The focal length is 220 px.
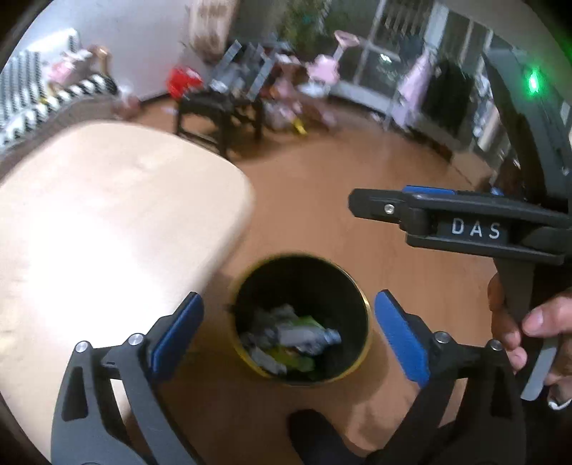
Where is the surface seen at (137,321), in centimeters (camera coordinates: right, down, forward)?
(-9.6, 5.7, 10.9)

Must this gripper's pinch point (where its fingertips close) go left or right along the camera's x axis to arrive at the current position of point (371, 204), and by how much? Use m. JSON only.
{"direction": "right", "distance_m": 0.051}

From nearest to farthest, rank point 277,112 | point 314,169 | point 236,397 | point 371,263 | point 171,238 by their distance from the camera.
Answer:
1. point 171,238
2. point 236,397
3. point 371,263
4. point 314,169
5. point 277,112

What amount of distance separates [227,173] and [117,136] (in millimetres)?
230

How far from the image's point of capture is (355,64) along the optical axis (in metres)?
2.280

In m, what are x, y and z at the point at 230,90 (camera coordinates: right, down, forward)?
(-0.338, -0.855, 1.103)

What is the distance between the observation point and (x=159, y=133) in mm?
272

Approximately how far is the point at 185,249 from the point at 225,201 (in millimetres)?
62

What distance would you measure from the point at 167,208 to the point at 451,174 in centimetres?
248.9

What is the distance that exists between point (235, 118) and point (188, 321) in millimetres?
1164

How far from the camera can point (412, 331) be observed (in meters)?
0.072

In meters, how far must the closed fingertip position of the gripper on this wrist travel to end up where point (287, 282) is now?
0.353

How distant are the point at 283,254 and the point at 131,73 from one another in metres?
1.982

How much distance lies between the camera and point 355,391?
0.461m

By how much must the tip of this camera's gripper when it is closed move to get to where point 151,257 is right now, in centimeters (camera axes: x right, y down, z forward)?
(-10.2, -1.6, 1.2)

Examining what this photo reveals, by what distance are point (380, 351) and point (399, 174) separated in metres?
1.242

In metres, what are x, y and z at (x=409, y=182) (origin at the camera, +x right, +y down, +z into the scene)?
(0.849, -0.342, 1.327)

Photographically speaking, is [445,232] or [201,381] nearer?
[445,232]

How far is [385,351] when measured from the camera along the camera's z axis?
1.815 feet

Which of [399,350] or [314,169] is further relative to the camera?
[314,169]

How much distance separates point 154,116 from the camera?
52.63 inches

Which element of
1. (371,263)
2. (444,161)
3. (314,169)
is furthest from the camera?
(444,161)

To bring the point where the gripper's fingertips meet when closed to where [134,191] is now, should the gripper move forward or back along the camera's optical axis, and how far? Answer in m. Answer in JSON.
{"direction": "forward", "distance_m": 0.053}

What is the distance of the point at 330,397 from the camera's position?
44.4 centimetres

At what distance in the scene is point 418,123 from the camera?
225.4 centimetres

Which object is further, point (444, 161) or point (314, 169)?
point (444, 161)

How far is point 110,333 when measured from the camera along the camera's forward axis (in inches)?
3.81
